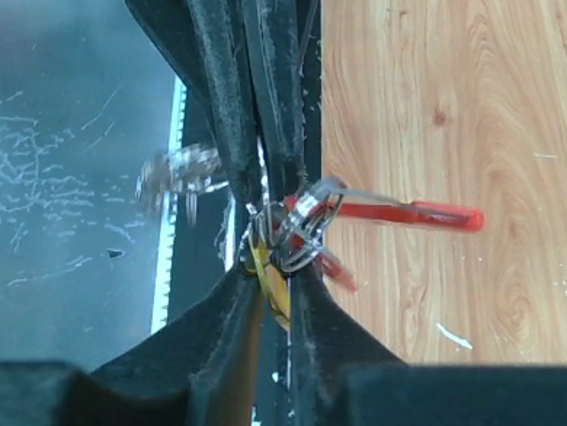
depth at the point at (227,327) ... 0.09 metres.
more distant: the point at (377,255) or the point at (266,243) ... The point at (377,255).
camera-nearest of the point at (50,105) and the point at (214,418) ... The point at (214,418).
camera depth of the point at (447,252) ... 0.50 metres.
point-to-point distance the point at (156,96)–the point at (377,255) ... 0.27 metres.
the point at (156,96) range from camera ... 0.58 metres.
